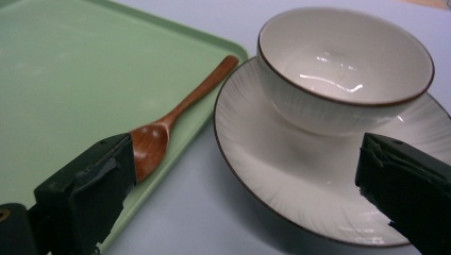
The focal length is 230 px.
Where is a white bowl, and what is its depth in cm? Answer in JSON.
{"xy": [347, 67], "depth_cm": 19.5}
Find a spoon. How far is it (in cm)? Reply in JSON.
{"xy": [151, 135], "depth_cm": 18.7}
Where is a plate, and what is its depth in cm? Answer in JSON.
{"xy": [294, 166], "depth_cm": 17.9}
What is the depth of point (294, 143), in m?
0.191
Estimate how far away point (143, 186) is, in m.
0.174
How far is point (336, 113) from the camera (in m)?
0.132
